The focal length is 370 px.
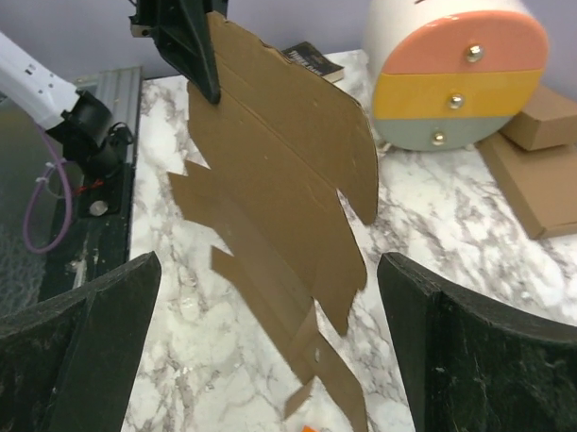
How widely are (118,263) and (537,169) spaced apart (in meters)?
0.673

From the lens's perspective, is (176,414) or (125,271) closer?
(125,271)

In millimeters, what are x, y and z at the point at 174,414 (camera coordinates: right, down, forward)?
(-141, 245, 455)

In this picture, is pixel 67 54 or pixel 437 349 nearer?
pixel 437 349

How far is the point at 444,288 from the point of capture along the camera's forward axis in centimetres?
10.3

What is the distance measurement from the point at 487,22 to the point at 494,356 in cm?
49.8

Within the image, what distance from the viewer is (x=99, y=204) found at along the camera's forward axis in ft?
2.032

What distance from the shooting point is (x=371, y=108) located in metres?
0.566

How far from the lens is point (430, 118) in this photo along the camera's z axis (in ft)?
1.860

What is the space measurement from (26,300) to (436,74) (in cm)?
66.9

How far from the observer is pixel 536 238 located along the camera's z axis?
554 mm

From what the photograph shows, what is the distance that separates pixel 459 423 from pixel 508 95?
57.0 centimetres

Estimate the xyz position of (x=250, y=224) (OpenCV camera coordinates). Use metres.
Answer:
(-0.033, 0.008, 0.327)

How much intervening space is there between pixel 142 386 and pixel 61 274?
8.69 inches

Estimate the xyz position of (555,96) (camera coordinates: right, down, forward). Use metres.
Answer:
(0.425, -0.190, 0.587)

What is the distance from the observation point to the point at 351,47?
33.91 inches

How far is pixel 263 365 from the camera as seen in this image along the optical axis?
0.481 meters

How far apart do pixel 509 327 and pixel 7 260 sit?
70.2 cm

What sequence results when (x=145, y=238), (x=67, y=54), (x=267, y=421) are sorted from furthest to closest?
(x=67, y=54), (x=145, y=238), (x=267, y=421)

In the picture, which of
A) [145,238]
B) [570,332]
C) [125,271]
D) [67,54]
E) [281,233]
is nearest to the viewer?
[570,332]

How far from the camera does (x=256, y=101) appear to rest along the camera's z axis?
0.830 ft

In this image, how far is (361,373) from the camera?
47.1 centimetres
